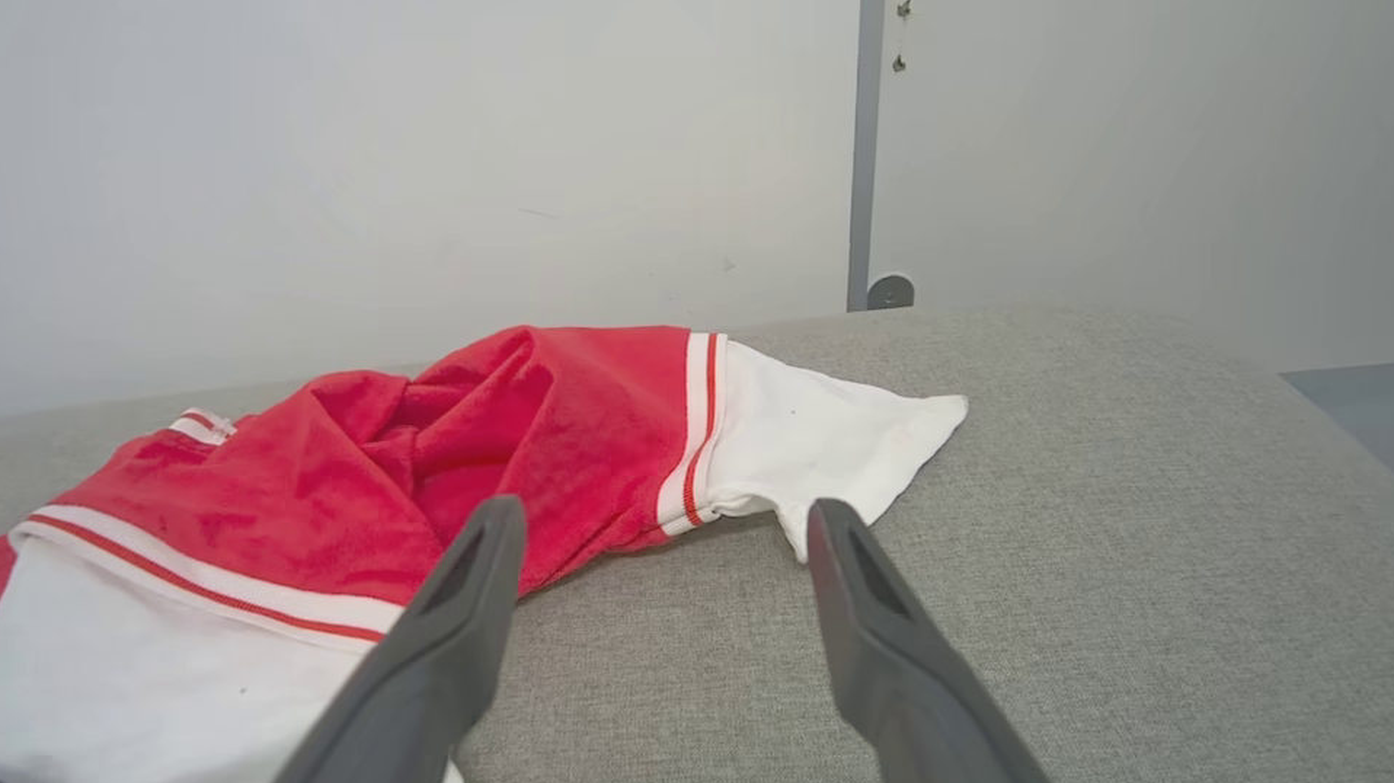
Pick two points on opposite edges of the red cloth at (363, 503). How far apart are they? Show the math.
Actual size ≈ 20.2 cm
Edges: (114, 570), (715, 411)
Size in the image = √((715 − 114)² + (570 − 411)²) = 622 px
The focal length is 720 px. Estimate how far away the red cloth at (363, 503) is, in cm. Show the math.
Distance from the camera = focal length × actual size / size in the image = 720 × 20.2 / 622 = 23.4 cm
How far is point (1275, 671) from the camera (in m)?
0.208
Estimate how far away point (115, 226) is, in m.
0.552
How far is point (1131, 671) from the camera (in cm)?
21.5
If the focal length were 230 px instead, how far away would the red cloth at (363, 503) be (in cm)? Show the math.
Distance from the camera = focal length × actual size / size in the image = 230 × 20.2 / 622 = 7.5 cm
